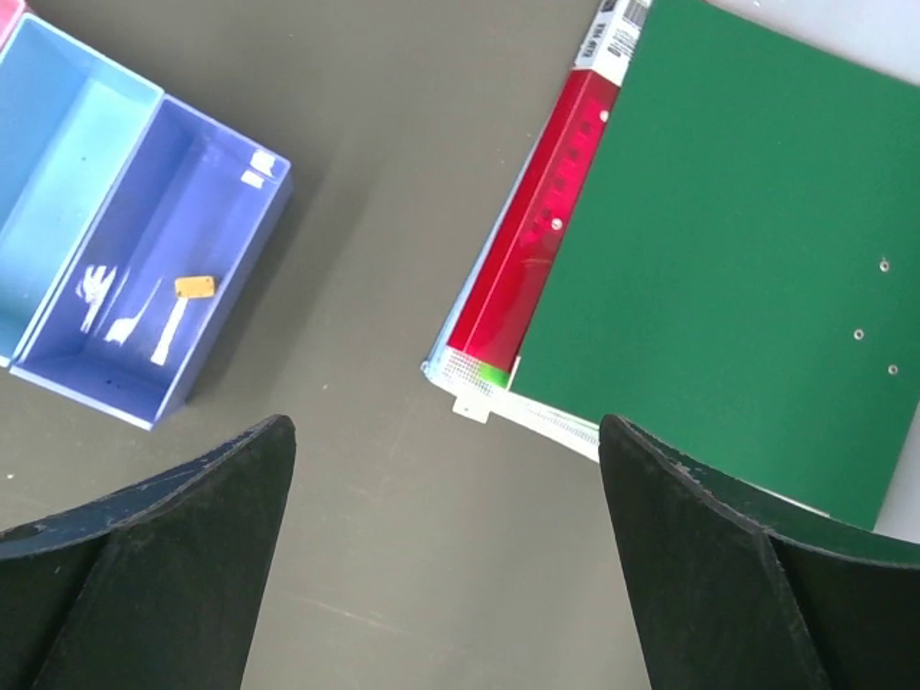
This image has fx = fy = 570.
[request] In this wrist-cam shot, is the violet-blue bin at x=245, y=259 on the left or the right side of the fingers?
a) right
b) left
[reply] b
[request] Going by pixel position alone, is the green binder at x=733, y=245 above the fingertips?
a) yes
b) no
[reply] a
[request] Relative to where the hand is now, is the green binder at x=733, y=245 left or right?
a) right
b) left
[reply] a
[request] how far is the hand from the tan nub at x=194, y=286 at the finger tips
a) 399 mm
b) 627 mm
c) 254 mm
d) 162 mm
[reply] c
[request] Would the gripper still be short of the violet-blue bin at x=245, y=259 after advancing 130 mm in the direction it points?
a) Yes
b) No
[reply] a
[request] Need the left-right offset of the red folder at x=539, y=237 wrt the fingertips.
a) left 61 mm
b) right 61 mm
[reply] b
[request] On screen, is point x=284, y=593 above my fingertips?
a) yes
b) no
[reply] b
